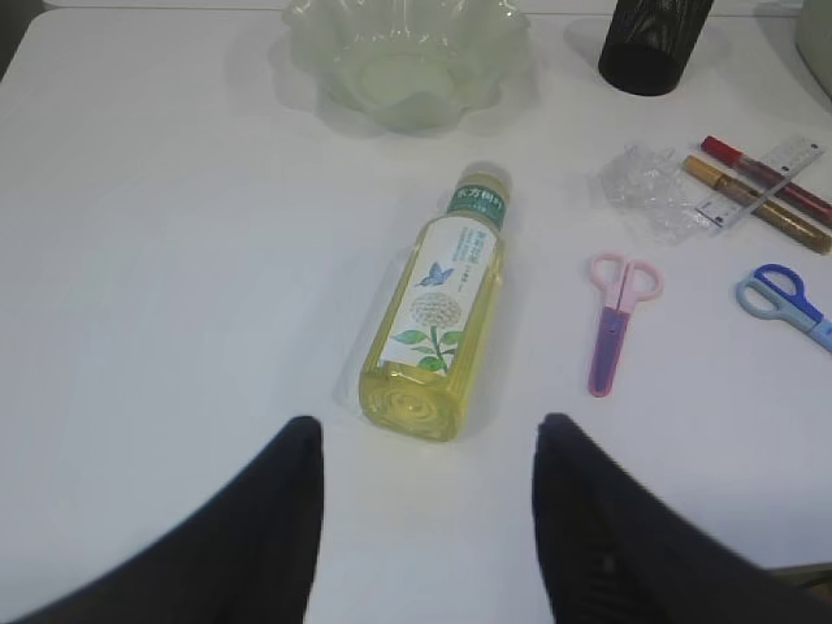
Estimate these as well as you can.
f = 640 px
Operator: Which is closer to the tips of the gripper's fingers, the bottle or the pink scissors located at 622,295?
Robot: bottle
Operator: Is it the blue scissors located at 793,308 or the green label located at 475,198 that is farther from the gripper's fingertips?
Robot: blue scissors
